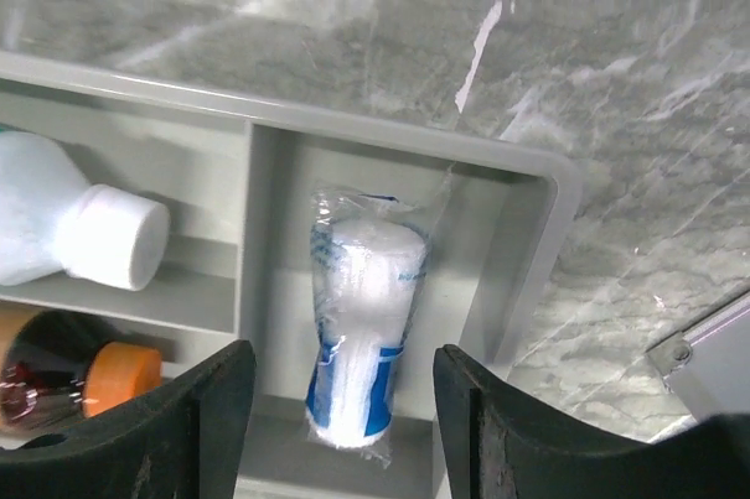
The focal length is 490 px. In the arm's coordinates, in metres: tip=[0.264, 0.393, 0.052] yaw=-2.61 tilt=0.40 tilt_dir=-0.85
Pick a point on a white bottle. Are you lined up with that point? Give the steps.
White bottle: pixel (32, 219)
Where the gripper would land: (354, 335)
Offset right in the image ≈ -0.088 m
Offset up in the image ≈ 0.040 m
Image right, in the arm's axes = (cos(yaw), sin(yaw)) = (cos(-2.61), sin(-2.61)) = (-0.862, -0.507)
Image up, in the arm's axes = (-sin(yaw), cos(yaw)) = (0.507, -0.862)
Move = offset right × image right + offset up × image up = -0.088 × (-0.862, -0.507) + 0.040 × (0.507, -0.862) = (0.096, 0.010) m
New position = tip + move = (0.264, 0.393) + (0.096, 0.010) = (0.360, 0.403) m
Length of the move = √(0.096² + 0.010²) = 0.097 m
Lined up (within 0.02 m)? 0.097 ≥ 0.02, so no
